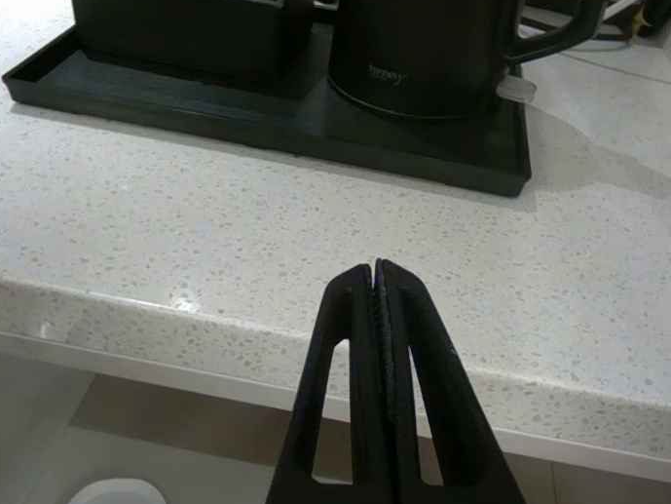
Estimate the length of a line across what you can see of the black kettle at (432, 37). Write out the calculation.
True size ≈ 18.0 cm
Edge pixels: (333, 37), (590, 37)
Size in pixels = 590 - 333 = 257 px
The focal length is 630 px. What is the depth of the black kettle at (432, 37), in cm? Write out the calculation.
Distance = focal length * true size / size in pixels = 630 * 18.0 / 257 = 44.1 cm
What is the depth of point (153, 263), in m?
0.315
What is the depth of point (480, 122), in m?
0.459
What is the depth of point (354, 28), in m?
0.436
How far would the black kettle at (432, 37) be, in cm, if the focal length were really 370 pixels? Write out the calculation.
Distance = focal length * true size / size in pixels = 370 * 18.0 / 257 = 25.9 cm
